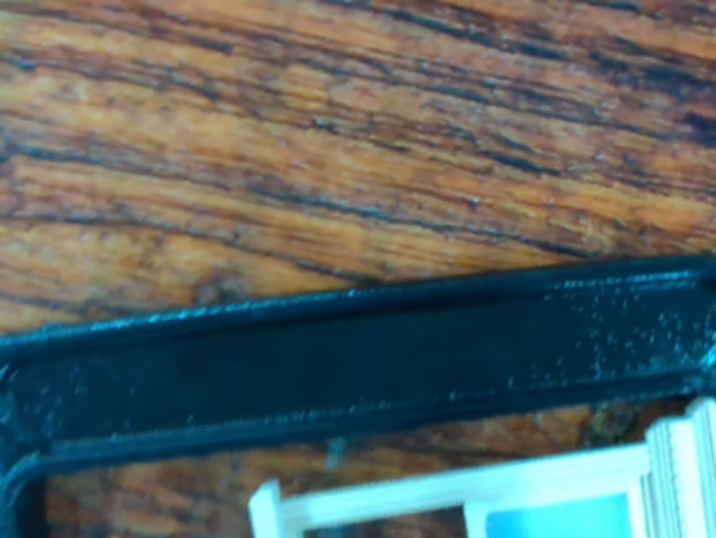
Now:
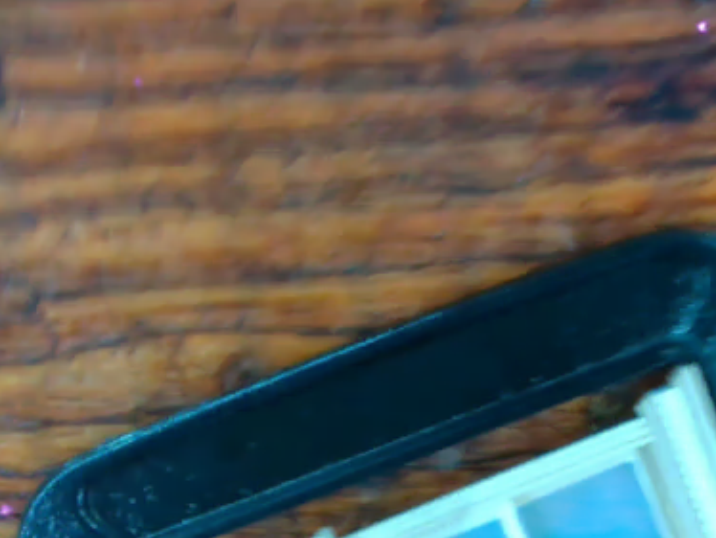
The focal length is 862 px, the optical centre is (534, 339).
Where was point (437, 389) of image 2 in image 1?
[435, 360]
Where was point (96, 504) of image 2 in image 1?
[15, 393]
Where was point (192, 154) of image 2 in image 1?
[231, 45]
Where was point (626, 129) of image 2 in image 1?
[695, 146]
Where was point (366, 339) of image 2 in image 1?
[374, 288]
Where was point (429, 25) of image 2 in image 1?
out of view
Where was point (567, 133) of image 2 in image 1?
[634, 133]
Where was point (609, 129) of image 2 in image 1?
[678, 141]
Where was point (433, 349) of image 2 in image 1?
[443, 316]
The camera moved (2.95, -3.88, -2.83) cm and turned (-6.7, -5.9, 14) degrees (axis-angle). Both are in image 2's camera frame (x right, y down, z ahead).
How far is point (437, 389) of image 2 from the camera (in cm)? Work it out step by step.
Same point in image 1: (435, 360)
Lens distortion: small
With the camera's turn undone = (435, 360) rotated by (6.7, 5.9, -14) degrees = (519, 273)
Disparity in y = 273 - 389 = -116 px
Pixels from centre = 273 - 339 = -66 px
Depth = (focal length * move down - pixels from centre * move ahead) / disparity = (862 * (-3.88) - (-66) * (-2.83)) / (-116) = (-3344.56 - 186.78) / (-116) = -3531.34 / (-116) = 30.4 cm
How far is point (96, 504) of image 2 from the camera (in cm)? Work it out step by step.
Same point in image 1: (15, 393)
Lens distortion: small
With the camera's turn undone = (15, 393) rotated by (6.7, 5.9, -14) degrees = (147, 399)
Disparity in y = 399 - 504 = -105 px
Pixels from centre = 399 - 339 = 60 px
Depth = (focal length * move down - pixels from centre * move ahead) / disparity = (862 * (-3.88) - 60 * (-2.83)) / (-105) = (-3344.56 - (-169.8)) / (-105) = -3174.76 / (-105) = 30.2 cm
